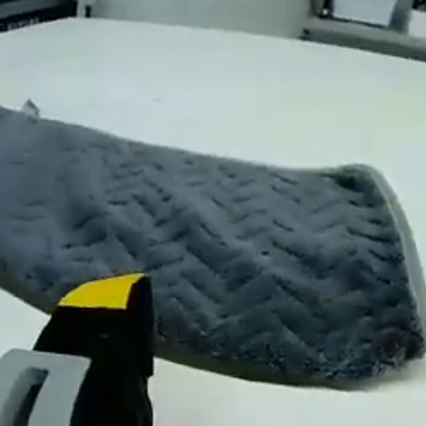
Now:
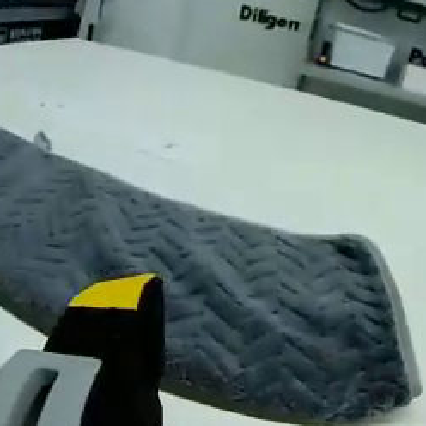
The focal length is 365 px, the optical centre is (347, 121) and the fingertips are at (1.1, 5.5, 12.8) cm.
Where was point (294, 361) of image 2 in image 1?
[285, 307]
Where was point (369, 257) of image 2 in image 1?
[374, 188]
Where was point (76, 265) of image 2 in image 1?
[52, 220]
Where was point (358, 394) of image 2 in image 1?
[361, 345]
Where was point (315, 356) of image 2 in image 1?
[309, 300]
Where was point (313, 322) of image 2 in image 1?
[308, 261]
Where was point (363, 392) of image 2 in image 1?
[367, 343]
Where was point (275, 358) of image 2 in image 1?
[264, 305]
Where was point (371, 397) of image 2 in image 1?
[377, 349]
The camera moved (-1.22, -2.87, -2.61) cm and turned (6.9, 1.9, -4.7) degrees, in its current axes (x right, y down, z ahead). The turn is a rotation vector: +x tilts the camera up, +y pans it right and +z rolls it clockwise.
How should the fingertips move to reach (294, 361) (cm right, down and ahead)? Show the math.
Same point in image 1: (285, 307)
Lens distortion: large, but it mostly cancels out here
With the camera's turn undone = (285, 307) rotated by (-6.9, -1.9, 4.7) degrees = (249, 361)
Parallax in x = 249 − 294 = -45 px
Pixels from centre = 249 − 347 = -98 px
Depth = (focal length × move right − pixels from centre × move ahead) / parallax = (365 × (-1.22) − (-98) × (-2.61)) / (-45) = (-445.3 − 255.78) / (-45) = -701.08 / (-45) = 15.6 cm
Right of the camera ≈ -2.7 cm
Down from the camera ≈ 12.3 cm
From the fingertips = (right, down, depth) − fingertips = (-2.7, 12.3, 15.6) − (1.1, 5.5, 12.8) = (-3.8, 6.8, 2.8) cm
Between the fingers? no
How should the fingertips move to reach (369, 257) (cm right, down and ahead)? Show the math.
Same point in image 1: (374, 188)
Lens distortion: too large to triangulate
Estimated depth ≈ 26.0 cm
Right of the camera ≈ 1.7 cm
Down from the camera ≈ 10.2 cm
From the fingertips = (right, down, depth) − fingertips = (1.7, 10.2, 26.0) − (1.1, 5.5, 12.8) = (0.6, 4.7, 13.2) cm
Between the fingers? no
